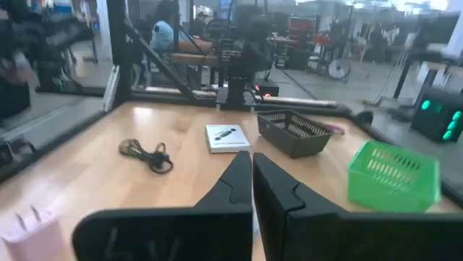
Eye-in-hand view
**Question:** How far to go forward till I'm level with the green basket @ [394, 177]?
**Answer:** 27.5 centimetres in the pointing direction.

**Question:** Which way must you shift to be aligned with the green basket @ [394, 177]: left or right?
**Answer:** Should be right.

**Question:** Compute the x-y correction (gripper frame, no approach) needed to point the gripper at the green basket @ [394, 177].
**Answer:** Move the gripper 29.0 centimetres right and 17.6 centimetres down.

